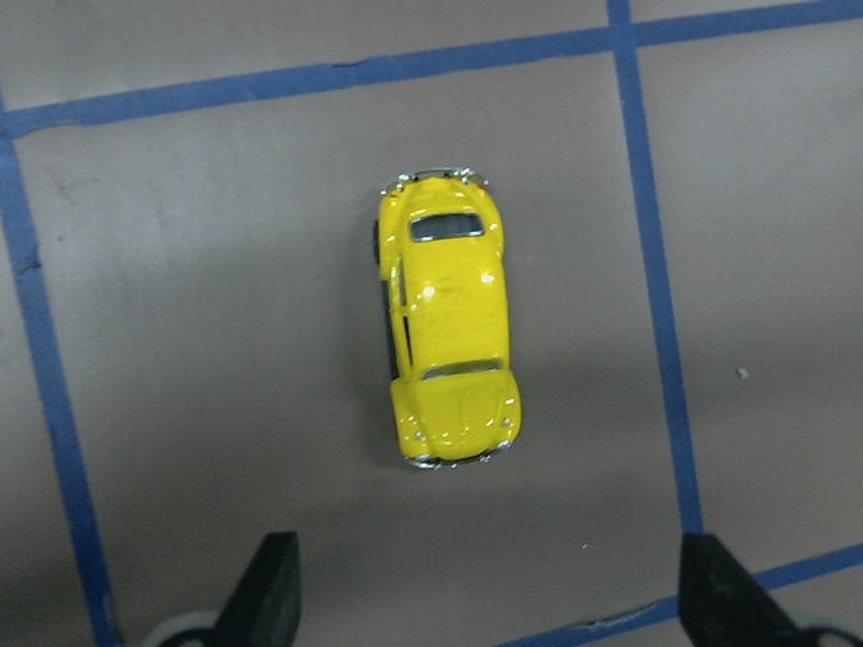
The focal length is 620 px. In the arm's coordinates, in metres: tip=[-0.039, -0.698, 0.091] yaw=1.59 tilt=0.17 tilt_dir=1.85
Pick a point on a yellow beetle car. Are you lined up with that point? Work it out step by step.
Yellow beetle car: at (438, 229)
Going straight down, the gripper lands at: (436, 466)
Gap right in the image ≈ 0.001 m
Gap up in the image ≈ 0.087 m
Image right, in the arm's axes = (cos(yaw), sin(yaw)) = (cos(1.59), sin(1.59)) = (-0.019, 1.000)
Image up, in the arm's axes = (-sin(yaw), cos(yaw)) = (-1.000, -0.019)
Move = gap right × image right + gap up × image up = 0.001 × (-0.019, 1.000) + 0.087 × (-1.000, -0.019) = (-0.087, -0.001) m
Target = tip + move = (-0.039, -0.698) + (-0.087, -0.001) = (-0.126, -0.699) m
Length of the move = √((-0.087)² + (-0.001)²) = 0.087 m
Lined up (within 0.02 m)? 0.087 ≥ 0.02, so no
